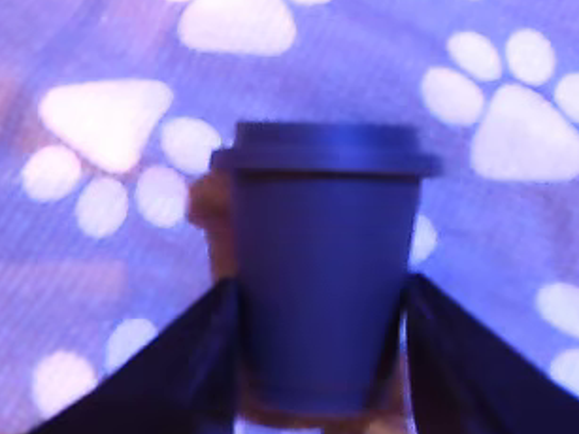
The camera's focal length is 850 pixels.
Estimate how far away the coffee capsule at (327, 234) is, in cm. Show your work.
True size ≈ 4.1 cm
Opposite edges: (327, 123), (327, 416)
Apparent size = 416 − 123 = 293 px
Distance = focal length × true size ÷ apparent size = 850 × 4.1 ÷ 293 = 11.9 cm
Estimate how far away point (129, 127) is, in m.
0.15
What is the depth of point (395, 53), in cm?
15.5
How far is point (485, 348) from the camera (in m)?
0.10
